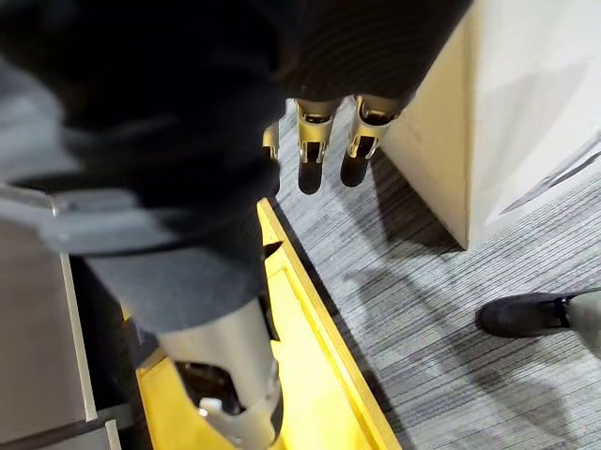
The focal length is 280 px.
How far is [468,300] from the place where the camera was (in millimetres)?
489

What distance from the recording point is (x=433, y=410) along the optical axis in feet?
1.600

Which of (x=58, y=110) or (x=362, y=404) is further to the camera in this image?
(x=362, y=404)

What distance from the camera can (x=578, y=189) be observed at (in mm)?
436

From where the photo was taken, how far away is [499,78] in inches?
4.34

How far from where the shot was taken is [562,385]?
16.52 inches

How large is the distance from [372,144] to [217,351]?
11.5cm

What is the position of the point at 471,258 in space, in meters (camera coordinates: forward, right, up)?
(0.494, 0.319, -0.039)

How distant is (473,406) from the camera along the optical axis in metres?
0.465

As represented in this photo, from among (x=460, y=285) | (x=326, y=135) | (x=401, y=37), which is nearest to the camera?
(x=401, y=37)

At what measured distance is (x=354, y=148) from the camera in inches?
5.50

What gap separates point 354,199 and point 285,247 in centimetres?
21.1

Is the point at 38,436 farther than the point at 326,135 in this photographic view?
Yes

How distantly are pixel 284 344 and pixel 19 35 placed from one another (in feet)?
1.408

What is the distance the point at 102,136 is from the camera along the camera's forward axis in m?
0.042

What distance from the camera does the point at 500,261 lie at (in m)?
0.475

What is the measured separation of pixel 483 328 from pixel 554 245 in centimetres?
17.5

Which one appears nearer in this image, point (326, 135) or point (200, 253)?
point (200, 253)

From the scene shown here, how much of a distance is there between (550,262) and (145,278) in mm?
592

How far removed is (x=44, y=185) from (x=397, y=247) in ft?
1.837

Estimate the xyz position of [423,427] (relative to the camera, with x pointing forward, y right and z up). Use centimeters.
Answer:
(49.2, 23.3, -33.8)

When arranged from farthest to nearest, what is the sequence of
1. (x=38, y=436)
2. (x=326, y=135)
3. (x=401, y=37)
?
1. (x=38, y=436)
2. (x=326, y=135)
3. (x=401, y=37)

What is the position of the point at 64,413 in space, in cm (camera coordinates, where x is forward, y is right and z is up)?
(70.4, -57.2, -45.1)
